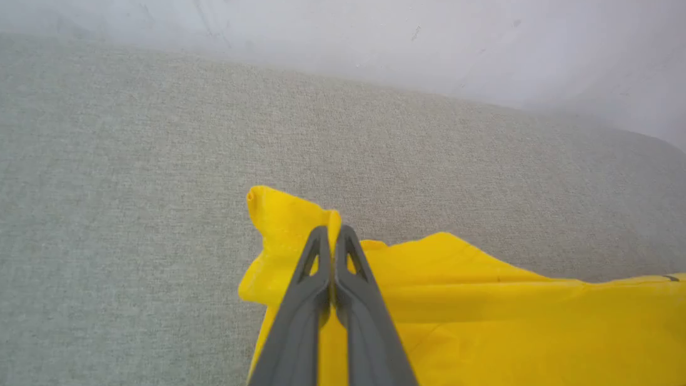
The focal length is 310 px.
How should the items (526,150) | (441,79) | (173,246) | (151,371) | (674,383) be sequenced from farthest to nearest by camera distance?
1. (441,79)
2. (526,150)
3. (674,383)
4. (173,246)
5. (151,371)

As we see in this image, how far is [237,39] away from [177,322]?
0.362 metres

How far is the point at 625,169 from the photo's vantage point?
36.2cm

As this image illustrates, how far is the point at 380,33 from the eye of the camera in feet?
1.326

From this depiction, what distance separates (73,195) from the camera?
0.183 metres

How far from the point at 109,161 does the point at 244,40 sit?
271mm

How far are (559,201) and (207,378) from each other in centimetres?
32.6

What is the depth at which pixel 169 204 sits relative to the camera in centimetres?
19.6

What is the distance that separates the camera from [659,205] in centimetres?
34.5

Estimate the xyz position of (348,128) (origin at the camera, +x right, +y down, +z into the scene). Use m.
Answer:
(0.004, -0.057, 0.272)

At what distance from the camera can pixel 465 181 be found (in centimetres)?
27.4

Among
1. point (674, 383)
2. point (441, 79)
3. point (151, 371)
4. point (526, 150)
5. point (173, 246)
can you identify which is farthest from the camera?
point (441, 79)

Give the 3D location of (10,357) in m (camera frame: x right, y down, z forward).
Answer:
(-0.161, 0.080, 0.138)

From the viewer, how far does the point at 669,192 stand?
36.8 cm

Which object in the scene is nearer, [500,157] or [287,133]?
[287,133]

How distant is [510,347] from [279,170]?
0.200m

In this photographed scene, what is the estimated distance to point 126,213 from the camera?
0.610 ft

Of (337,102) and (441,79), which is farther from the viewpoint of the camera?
(441,79)

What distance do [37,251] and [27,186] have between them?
46 millimetres

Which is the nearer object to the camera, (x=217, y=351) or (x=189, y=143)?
(x=217, y=351)

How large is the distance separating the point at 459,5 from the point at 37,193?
1.472ft

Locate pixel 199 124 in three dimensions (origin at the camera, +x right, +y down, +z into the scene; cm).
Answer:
(-11.1, -5.2, 23.5)

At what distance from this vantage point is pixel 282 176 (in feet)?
0.748
